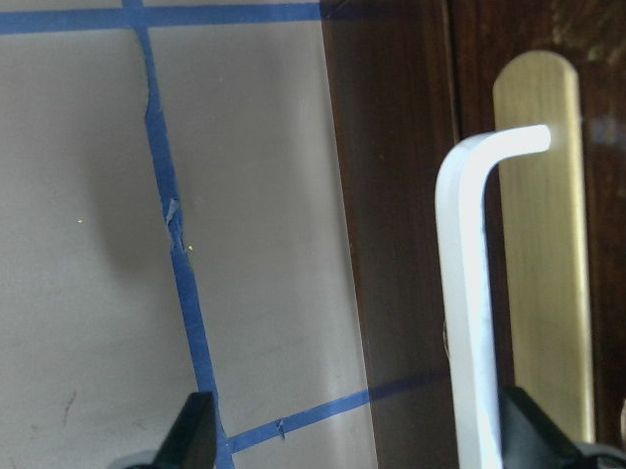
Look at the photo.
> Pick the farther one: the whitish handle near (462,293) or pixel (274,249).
pixel (274,249)
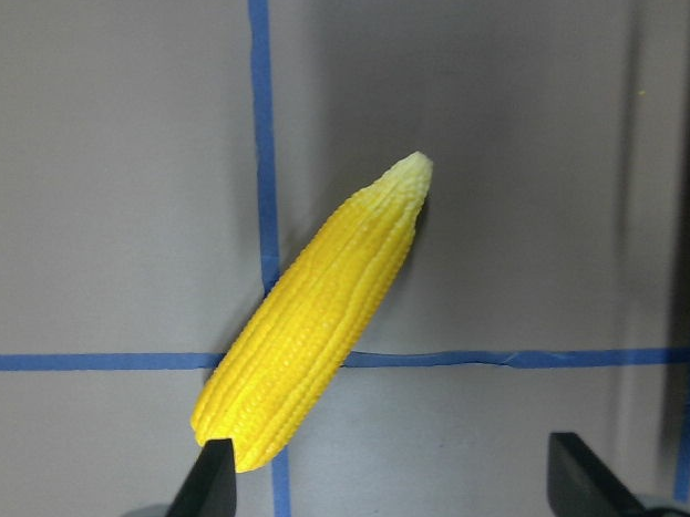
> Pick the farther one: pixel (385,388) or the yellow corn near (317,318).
pixel (385,388)
